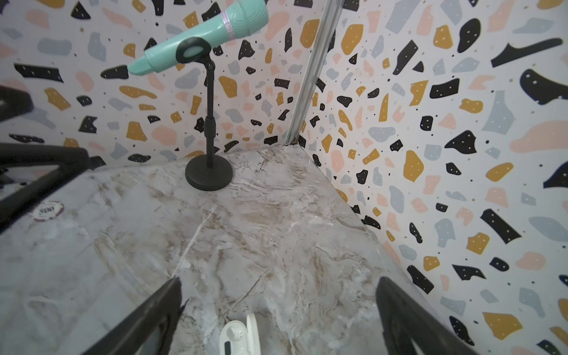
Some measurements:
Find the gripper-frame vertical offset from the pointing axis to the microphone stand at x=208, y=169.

119 mm down.

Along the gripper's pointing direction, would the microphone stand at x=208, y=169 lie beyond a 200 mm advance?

Yes.

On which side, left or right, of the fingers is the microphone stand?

Left.

